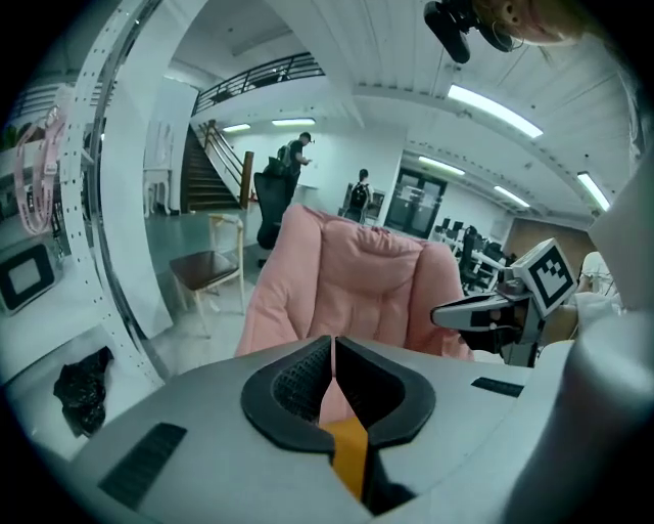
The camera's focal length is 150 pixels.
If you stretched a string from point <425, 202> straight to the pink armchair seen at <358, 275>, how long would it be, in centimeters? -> 458.0 cm
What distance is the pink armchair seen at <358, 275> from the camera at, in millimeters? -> 481 mm
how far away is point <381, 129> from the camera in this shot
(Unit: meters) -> 2.744 m
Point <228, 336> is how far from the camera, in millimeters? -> 840 mm
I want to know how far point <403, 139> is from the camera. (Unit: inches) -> 106.5 in
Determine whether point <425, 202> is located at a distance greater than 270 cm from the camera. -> Yes
